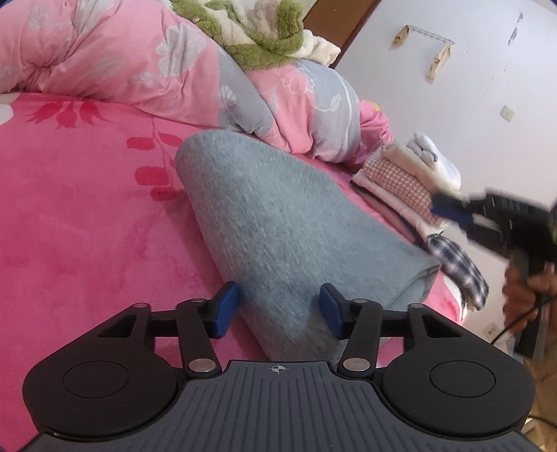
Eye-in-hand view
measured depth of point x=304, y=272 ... 0.148 m.
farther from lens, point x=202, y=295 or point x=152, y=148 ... Point x=152, y=148.
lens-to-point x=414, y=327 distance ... 0.077 m.
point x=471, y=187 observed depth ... 1.254 m.
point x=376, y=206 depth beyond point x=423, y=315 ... 0.644 m.
